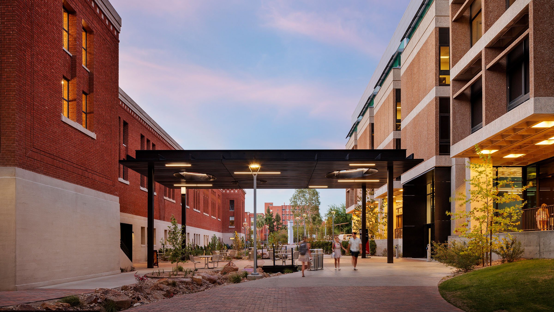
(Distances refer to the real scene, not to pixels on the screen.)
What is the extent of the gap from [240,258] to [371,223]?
42.9ft

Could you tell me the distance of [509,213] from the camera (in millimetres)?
26484

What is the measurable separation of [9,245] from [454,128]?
2348 centimetres

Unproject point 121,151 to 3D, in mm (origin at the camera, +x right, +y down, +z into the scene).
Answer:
(-10670, -293, 32375)

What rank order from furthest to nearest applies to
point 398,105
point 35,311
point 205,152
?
point 398,105 → point 205,152 → point 35,311

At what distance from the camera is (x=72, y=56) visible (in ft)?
66.7

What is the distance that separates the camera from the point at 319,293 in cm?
1417

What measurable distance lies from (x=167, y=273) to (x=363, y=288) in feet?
32.8

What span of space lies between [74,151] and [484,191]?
57.5 feet

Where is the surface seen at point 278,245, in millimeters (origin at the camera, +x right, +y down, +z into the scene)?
(140, 7254, 38156)

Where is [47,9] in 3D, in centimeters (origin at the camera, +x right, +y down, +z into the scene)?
(-864, -552, 1777)

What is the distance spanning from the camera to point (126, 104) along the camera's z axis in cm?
3312

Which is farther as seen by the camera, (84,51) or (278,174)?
(278,174)

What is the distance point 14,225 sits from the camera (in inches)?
587

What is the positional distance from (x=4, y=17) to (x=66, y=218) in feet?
25.0

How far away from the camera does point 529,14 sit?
18.4m

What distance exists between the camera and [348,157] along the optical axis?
25.7 meters

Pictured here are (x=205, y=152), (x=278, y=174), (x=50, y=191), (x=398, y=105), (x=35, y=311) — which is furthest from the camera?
(x=398, y=105)

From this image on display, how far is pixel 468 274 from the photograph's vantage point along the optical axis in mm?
16875

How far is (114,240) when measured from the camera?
2350 cm

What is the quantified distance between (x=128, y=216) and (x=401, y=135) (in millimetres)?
22369

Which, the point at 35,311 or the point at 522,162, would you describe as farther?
the point at 522,162

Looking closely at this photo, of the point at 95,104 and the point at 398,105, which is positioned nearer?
the point at 95,104
